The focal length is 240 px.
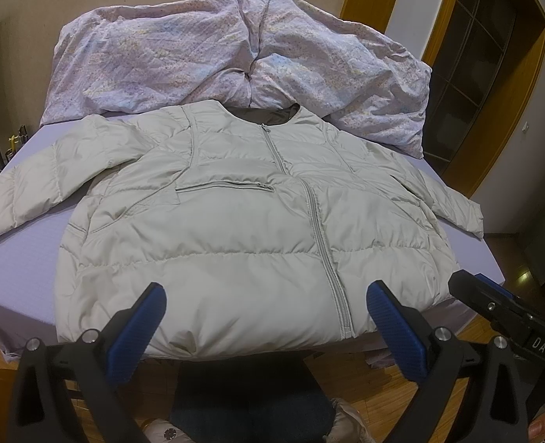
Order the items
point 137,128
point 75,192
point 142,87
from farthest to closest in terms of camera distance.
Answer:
point 142,87, point 137,128, point 75,192

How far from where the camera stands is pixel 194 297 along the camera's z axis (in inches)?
7.18

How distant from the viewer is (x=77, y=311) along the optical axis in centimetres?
15.3

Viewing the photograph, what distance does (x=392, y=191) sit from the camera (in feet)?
1.321

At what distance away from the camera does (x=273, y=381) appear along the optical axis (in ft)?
1.232

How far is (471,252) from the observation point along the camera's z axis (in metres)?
0.412

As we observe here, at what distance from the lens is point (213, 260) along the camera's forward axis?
21.9 centimetres

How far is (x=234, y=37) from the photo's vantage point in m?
0.454

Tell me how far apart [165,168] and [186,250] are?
15.0 cm

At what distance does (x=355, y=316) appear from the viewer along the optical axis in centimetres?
22.7

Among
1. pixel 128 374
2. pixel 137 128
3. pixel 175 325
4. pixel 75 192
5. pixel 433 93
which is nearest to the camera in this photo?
pixel 128 374

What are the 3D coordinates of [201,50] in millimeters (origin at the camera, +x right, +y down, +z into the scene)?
(-166, -406, 449)

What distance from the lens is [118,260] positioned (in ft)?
0.691

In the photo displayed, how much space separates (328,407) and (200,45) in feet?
2.615

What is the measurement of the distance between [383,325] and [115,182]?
1.094 ft

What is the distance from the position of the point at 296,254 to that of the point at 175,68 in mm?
501

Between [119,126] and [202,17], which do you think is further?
[202,17]

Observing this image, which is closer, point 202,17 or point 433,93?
point 202,17

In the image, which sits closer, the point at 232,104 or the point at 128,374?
the point at 128,374

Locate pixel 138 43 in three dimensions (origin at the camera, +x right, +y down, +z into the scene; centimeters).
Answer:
(-31.1, -41.4, 38.0)

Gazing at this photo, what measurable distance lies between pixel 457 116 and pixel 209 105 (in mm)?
1530

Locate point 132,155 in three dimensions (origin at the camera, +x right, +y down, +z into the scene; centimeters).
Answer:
(-20.5, -9.6, 30.2)

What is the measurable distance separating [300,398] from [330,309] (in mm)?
258
